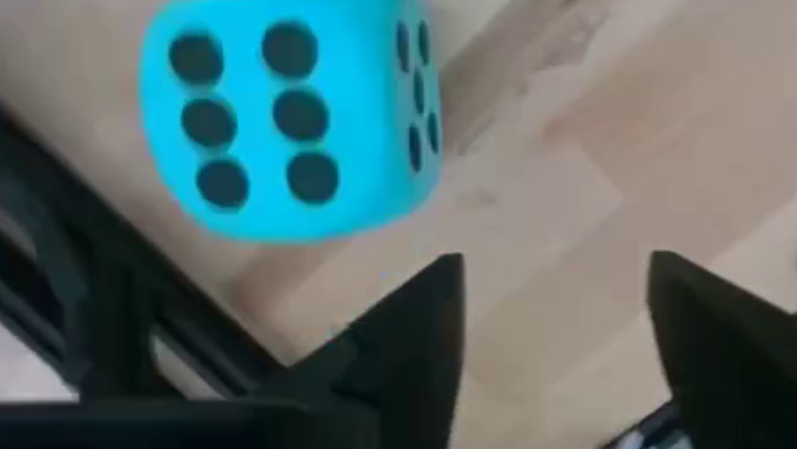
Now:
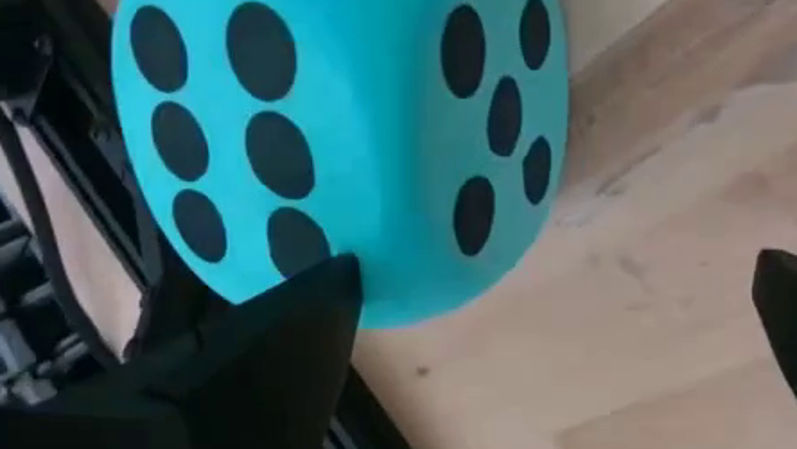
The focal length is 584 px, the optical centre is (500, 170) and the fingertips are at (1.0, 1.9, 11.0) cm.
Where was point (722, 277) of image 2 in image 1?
[547, 193]
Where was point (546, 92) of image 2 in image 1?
[430, 80]
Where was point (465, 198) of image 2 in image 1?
[411, 137]
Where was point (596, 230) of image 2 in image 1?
[461, 179]
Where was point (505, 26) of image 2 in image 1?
[413, 36]
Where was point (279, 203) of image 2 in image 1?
[298, 150]
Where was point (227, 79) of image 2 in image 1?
[257, 74]
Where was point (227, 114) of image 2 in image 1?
[255, 96]
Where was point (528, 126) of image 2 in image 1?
[426, 100]
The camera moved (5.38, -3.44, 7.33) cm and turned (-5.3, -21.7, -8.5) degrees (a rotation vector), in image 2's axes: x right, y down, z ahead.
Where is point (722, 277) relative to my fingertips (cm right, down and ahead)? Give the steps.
Match in image 1: (547, 193)
Lens distortion: small
With the camera's turn undone = (547, 193) rotated by (5.3, 21.7, 8.5) degrees = (788, 163)
Parallax in y = 163 - 277 = -114 px
Pixels from centre = 163 - 170 = -7 px
Depth = (focal length * move down - pixels from centre * move ahead) / parallax = (584 * (-3.44) - (-7) * 7.33) / (-114) = (-2008.96 - (-51.31)) / (-114) = -1957.65 / (-114) = 17.2 cm
Right of the camera = (x - centre x) * depth / focal length = (722 - 500) * 17.2 / 584 = 6.5 cm
Down from the camera = (y - centre y) * depth / focal length = (277 - 170) * 17.2 / 584 = 3.2 cm
From the fingertips = (right, down, depth) - fingertips = (6.5, 3.2, 17.2) - (1.0, 1.9, 11.0) = (5.5, 1.3, 6.2) cm
Between the fingers? no
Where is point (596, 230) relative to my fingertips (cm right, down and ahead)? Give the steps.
Match in image 1: (461, 179)
Lens distortion: small
With the camera's turn undone = (461, 179) rotated by (5.3, 21.7, 8.5) degrees = (691, 135)
Parallax in x = 691 - 596 = 95 px
Pixels from centre = 691 - 500 = 191 px
Depth = (focal length * move right - pixels from centre * move ahead) / parallax = (584 * 5.38 - 191 * 7.33) / 95 = (3141.92 - 1400.03) / 95 = 1741.89 / 95 = 18.3 cm
Right of the camera = (x - centre x) * depth / focal length = (596 - 500) * 18.3 / 584 = 3.0 cm
Down from the camera = (y - centre y) * depth / focal length = (230 - 170) * 18.3 / 584 = 1.9 cm
From the fingertips = (right, down, depth) - fingertips = (3.0, 1.9, 18.3) - (1.0, 1.9, 11.0) = (2.0, 0.0, 7.3) cm
Between the fingers? no
